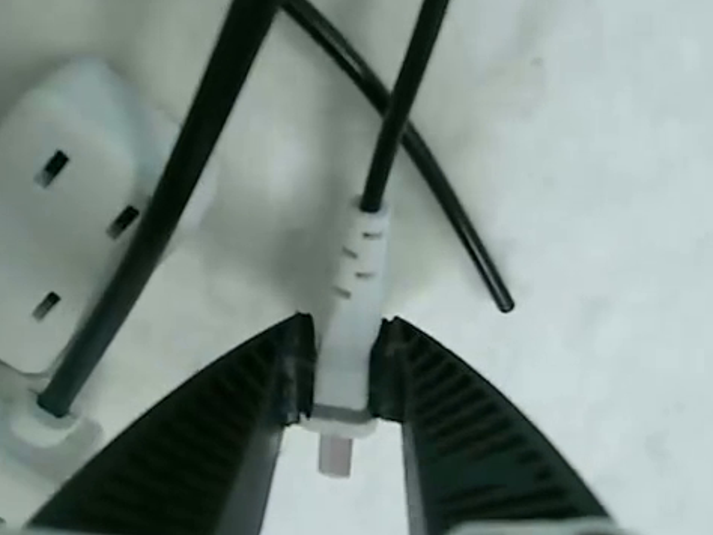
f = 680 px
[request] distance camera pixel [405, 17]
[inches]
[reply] 4.1 in.
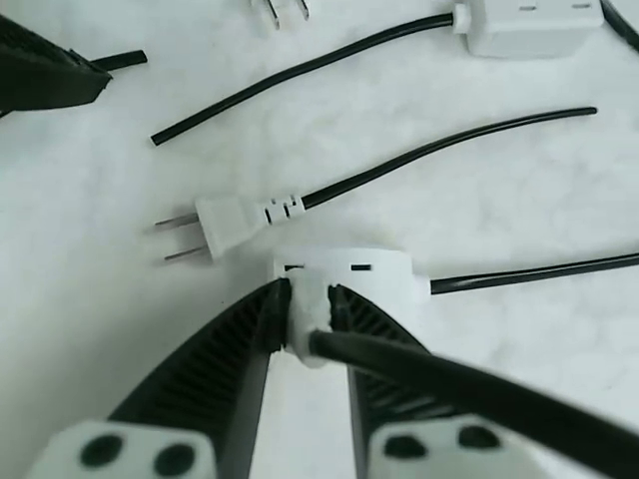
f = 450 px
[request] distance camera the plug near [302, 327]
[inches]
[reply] 4.7 in.
